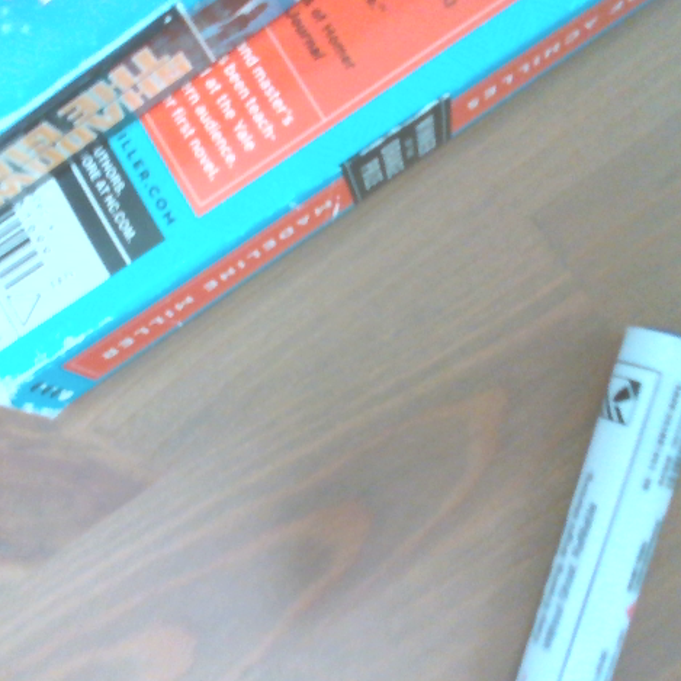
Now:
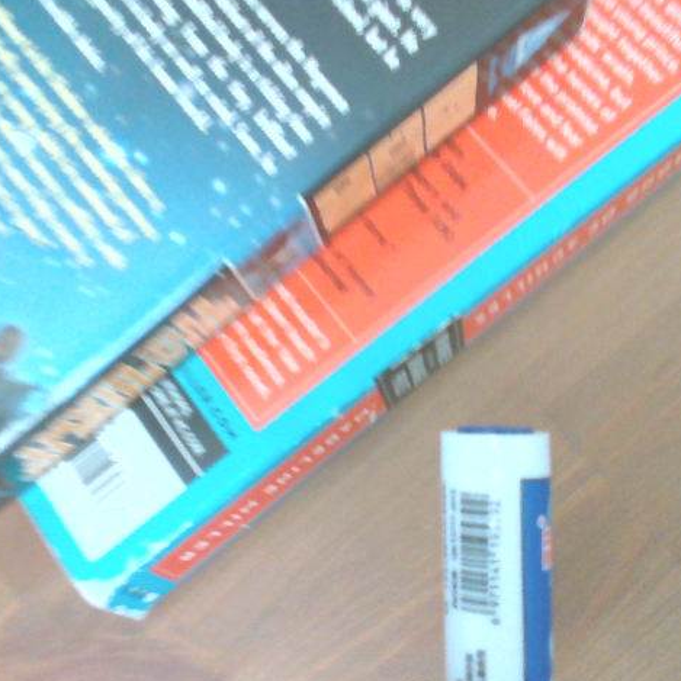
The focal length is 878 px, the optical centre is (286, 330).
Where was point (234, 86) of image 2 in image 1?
out of view
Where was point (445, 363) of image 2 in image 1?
[425, 154]
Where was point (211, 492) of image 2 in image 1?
[139, 284]
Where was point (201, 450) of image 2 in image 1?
[132, 235]
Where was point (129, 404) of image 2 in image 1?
[54, 173]
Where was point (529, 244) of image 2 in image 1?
[543, 18]
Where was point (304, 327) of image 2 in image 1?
[266, 98]
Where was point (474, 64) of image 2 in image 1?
out of view
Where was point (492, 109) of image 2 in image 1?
out of view
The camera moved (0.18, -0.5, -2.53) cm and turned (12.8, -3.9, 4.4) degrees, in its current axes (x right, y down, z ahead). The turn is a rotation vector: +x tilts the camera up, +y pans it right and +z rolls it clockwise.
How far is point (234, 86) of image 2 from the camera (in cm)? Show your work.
Same point in image 1: out of view, so can't triangulate
Depth ≈ 16.7 cm
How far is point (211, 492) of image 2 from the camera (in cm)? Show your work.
Same point in image 1: (139, 284)
Lens distortion: small
With the camera's turn undone = (139, 284) rotated by (-12.8, 3.9, -4.4) degrees = (203, 490)
Parallax in x = 203 - 211 = -8 px, too small to triangulate
Depth ≈ 18.6 cm
